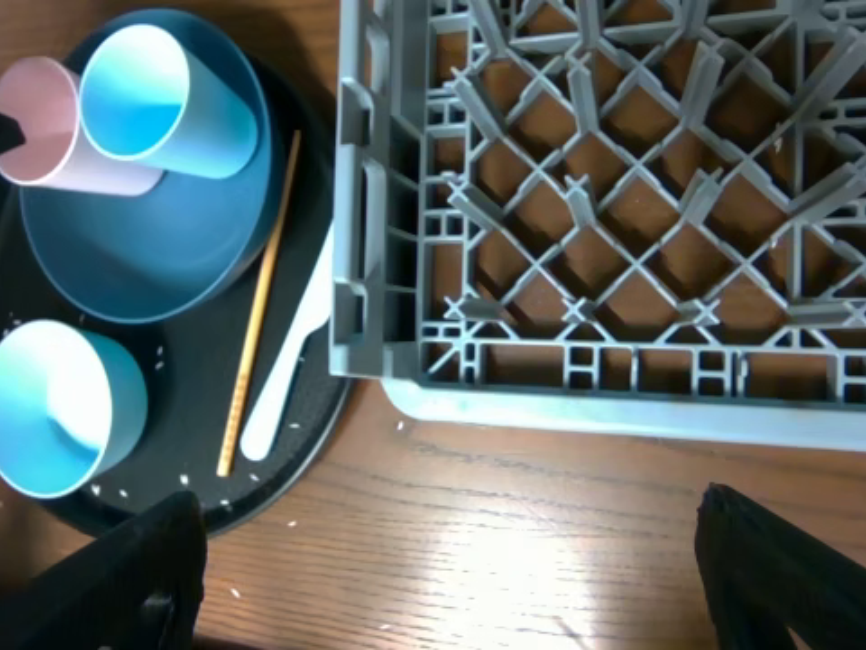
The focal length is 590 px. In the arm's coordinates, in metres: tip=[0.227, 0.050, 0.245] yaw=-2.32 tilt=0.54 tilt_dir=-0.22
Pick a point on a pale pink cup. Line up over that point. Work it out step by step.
Pale pink cup: at (60, 163)
Spot straight below the gripper: (570, 403)
Offset right in the image: about -0.288 m
Offset up in the image: about 0.135 m
Image right, in the arm's axes = (cos(yaw), sin(yaw)) = (cos(-2.32), sin(-2.32)) = (-0.681, -0.732)
Image up, in the arm's axes = (-sin(yaw), cos(yaw)) = (0.732, -0.681)
Move = offset right * image right + offset up * image up = -0.288 * (-0.681, -0.732) + 0.135 * (0.732, -0.681) = (0.295, 0.119) m
Target = tip + move = (0.227, 0.050) + (0.295, 0.119) = (0.522, 0.169) m
Distance to move = sqrt(0.295^2 + 0.119^2) = 0.318 m
Lined up already (within 0.02 m)? 0.318 >= 0.02, so no
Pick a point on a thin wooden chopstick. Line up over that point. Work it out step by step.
Thin wooden chopstick: at (293, 161)
Spot straight below the gripper: (570, 403)
Offset right in the image: about -0.182 m
Offset up in the image: about 0.150 m
Image right, in the arm's axes = (cos(yaw), sin(yaw)) = (cos(-2.32), sin(-2.32)) = (-0.681, -0.732)
Image up, in the arm's axes = (-sin(yaw), cos(yaw)) = (0.732, -0.681)
Move = offset right * image right + offset up * image up = -0.182 * (-0.681, -0.732) + 0.150 * (0.732, -0.681) = (0.234, 0.031) m
Target = tip + move = (0.227, 0.050) + (0.234, 0.031) = (0.461, 0.081) m
Distance to move = sqrt(0.234^2 + 0.031^2) = 0.236 m
Lined up already (within 0.02 m)? 0.236 >= 0.02, so no
